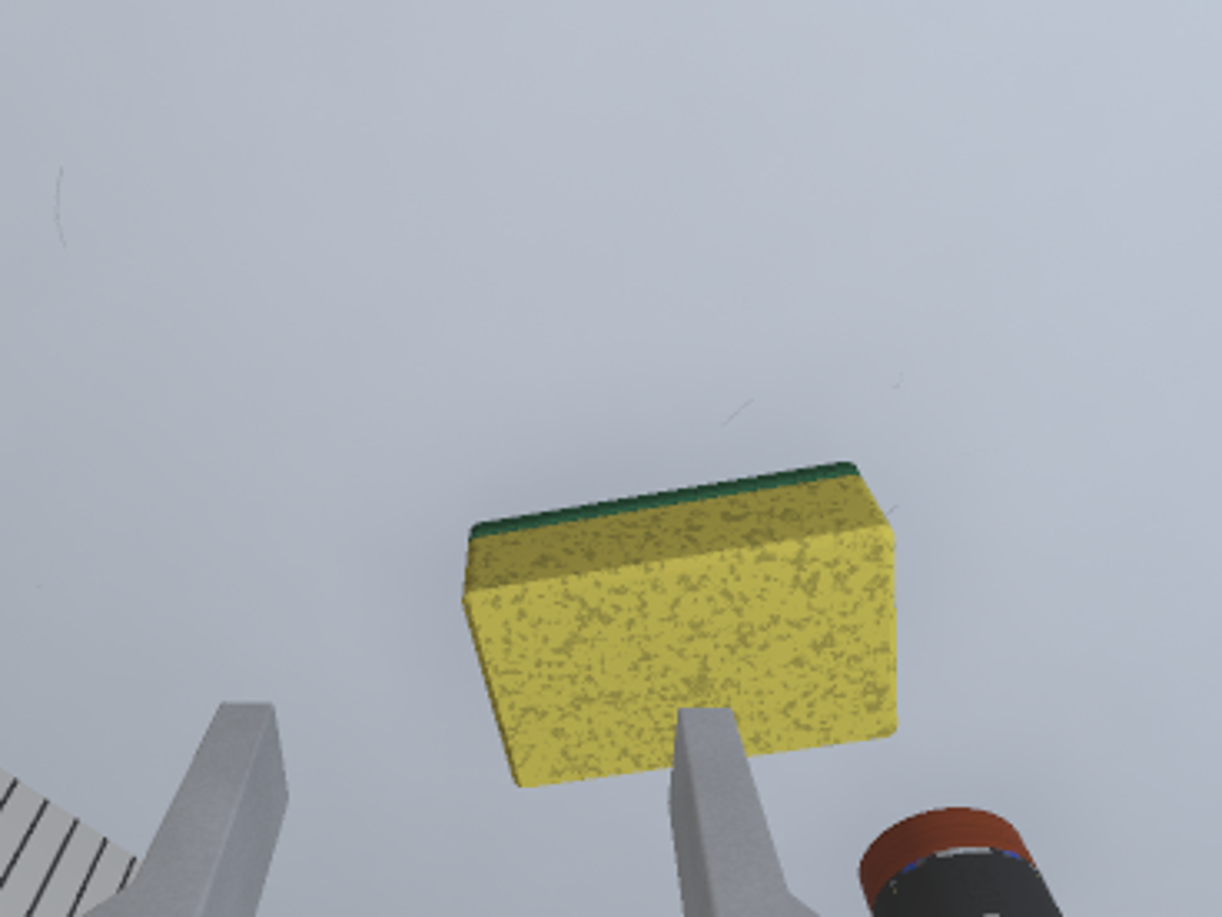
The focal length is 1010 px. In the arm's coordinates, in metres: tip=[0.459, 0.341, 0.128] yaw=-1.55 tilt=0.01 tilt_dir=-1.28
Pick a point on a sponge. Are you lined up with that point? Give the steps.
Sponge: pixel (685, 622)
Spot straight below the gripper: (496, 493)
Error right in the picture ≈ 0.044 m
Error up in the picture ≈ -0.015 m
Picture right, in the arm's axes = (cos(yaw), sin(yaw)) = (cos(-1.55), sin(-1.55)) = (0.021, -1.000)
Picture up, in the arm's axes = (-sin(yaw), cos(yaw)) = (1.000, 0.021)
Move = error right * picture right + error up * picture up = 0.044 * (0.021, -1.000) + (-0.015) * (1.000, 0.021) = (-0.014, -0.044) m
Target = tip + move = (0.459, 0.341) + (-0.014, -0.044) = (0.445, 0.297) m
Distance to move = sqrt((-0.014)^2 + (-0.044)^2) = 0.046 m
Lined up (within 0.02 m)? 0.046 >= 0.02, so no
